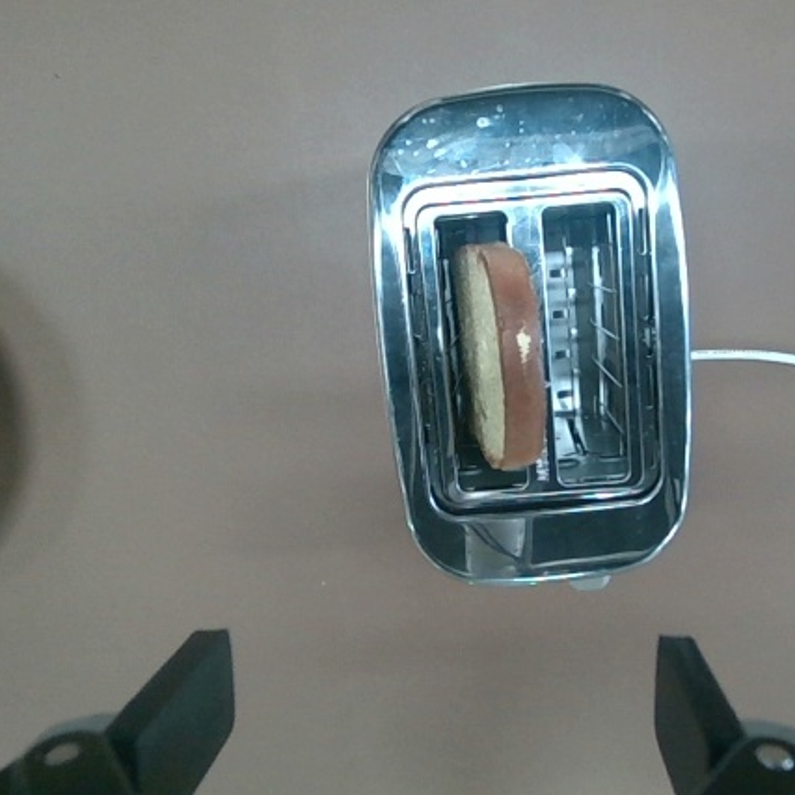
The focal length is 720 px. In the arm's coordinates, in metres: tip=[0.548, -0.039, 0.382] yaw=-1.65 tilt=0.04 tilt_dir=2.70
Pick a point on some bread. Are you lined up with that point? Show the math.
Bread: pixel (492, 280)
Going straight down, the gripper lands at: (480, 447)
Offset right in the picture ≈ 0.007 m
Offset up in the picture ≈ 0.084 m
Picture right, in the arm's axes = (cos(yaw), sin(yaw)) = (cos(-1.65), sin(-1.65)) = (-0.079, -0.997)
Picture up, in the arm's axes = (-sin(yaw), cos(yaw)) = (0.997, -0.079)
Move = offset right × picture right + offset up × picture up = 0.007 × (-0.079, -0.997) + 0.084 × (0.997, -0.079) = (0.083, -0.014) m
Target = tip + move = (0.548, -0.039) + (0.083, -0.014) = (0.631, -0.053) m
Length of the move = √(0.083² + (-0.014)²) = 0.084 m
Lined up (within 0.02 m)? 0.084 ≥ 0.02, so no
